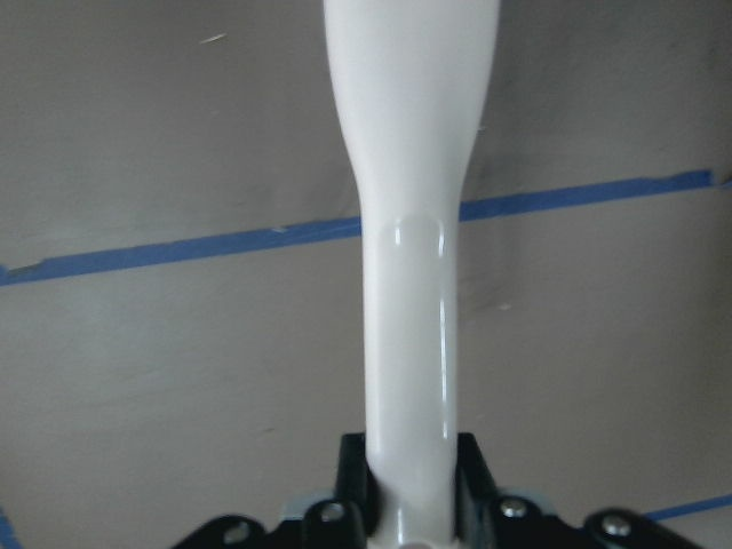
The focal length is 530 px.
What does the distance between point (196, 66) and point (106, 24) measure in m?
0.036

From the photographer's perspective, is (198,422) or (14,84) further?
(198,422)

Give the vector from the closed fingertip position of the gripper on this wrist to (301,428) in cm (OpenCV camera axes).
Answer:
(-4.9, 2.6, 13.4)

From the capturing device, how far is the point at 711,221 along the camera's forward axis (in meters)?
0.282

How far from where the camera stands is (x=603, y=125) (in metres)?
0.253

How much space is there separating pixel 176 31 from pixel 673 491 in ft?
1.319

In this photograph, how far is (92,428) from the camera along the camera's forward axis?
0.275 metres

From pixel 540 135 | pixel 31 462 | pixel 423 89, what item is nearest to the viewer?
pixel 423 89

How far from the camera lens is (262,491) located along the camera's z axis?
30.7 centimetres

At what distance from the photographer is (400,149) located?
0.124 metres

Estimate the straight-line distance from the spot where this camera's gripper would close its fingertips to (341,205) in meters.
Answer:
0.129

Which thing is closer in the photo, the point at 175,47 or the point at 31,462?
the point at 175,47

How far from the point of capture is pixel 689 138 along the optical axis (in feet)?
0.859

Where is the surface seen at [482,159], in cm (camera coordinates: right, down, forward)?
(5.4, -5.5, 25.1)

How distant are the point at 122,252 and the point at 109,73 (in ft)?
0.252

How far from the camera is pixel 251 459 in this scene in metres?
0.297

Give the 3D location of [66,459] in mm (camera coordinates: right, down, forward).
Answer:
(-159, 97, 280)

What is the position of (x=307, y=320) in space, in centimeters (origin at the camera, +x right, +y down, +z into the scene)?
(-3.1, 2.3, 26.9)

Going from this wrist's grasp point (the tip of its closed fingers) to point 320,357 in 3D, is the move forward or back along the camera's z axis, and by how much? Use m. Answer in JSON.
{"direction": "forward", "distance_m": 0.118}

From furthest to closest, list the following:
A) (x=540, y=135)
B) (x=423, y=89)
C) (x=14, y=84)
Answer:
(x=540, y=135) > (x=14, y=84) > (x=423, y=89)

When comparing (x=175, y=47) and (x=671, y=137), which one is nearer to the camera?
(x=175, y=47)

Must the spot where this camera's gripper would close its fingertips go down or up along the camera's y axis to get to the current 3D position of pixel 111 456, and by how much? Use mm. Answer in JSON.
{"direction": "down", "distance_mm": 39}

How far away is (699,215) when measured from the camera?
0.916 feet

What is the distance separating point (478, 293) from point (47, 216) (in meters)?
0.206

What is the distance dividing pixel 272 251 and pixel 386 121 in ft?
0.459

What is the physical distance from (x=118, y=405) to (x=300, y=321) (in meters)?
0.103

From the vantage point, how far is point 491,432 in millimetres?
315
